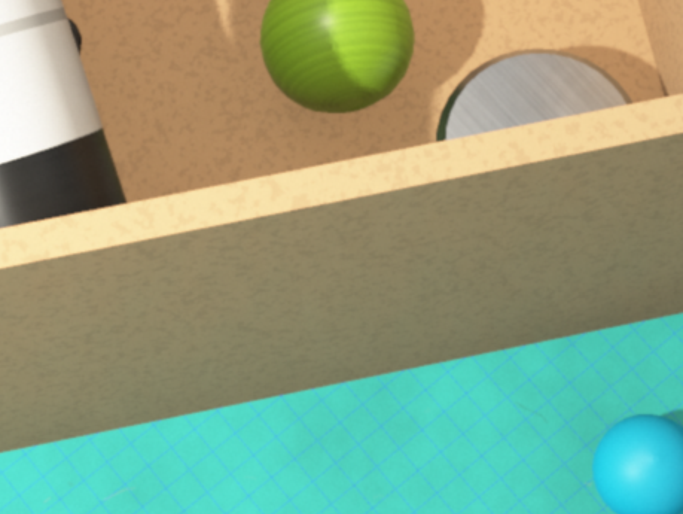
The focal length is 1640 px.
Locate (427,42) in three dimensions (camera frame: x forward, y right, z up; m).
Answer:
(0.712, 0.037, 0.093)

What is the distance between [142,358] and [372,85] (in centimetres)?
15.9

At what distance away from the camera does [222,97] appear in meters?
0.707

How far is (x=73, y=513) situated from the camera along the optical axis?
658mm

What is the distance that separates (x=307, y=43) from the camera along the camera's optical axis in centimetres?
65.0

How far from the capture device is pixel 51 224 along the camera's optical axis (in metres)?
0.462

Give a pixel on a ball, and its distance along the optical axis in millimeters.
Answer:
(648, 468), 613 millimeters

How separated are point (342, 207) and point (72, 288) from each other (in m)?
0.086

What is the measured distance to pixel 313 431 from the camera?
0.665 meters

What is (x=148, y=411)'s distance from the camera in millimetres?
651

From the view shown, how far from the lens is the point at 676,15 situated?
2.148 feet

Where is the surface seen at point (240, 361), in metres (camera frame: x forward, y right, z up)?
(0.605, -0.037, -0.038)

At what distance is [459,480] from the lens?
657 mm
